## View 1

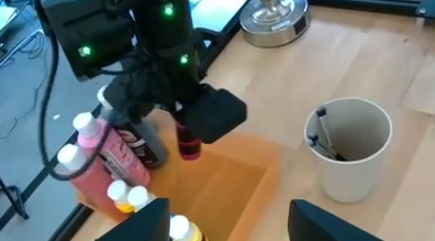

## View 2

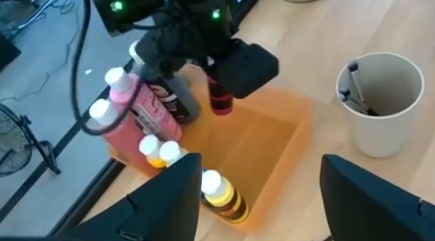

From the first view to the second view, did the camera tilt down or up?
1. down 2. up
1.
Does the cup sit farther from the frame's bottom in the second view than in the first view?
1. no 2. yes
2.
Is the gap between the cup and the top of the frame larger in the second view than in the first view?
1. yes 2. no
2.
